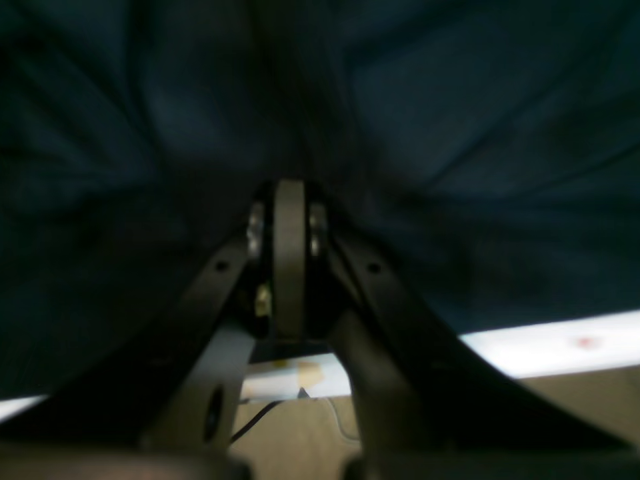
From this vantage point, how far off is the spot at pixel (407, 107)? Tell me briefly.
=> Looking through the camera, the spot at pixel (407, 107) is about 0.136 meters away.
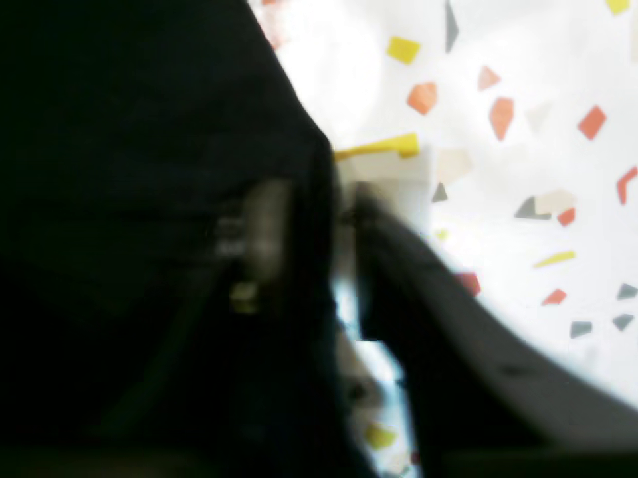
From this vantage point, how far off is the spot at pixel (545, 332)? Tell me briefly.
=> Looking through the camera, the spot at pixel (545, 332) is about 0.128 meters away.
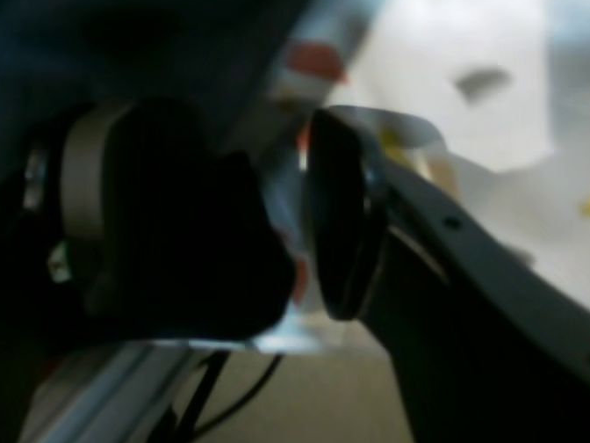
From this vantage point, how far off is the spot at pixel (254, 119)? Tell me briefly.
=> Looking through the camera, the spot at pixel (254, 119) is about 0.109 meters away.
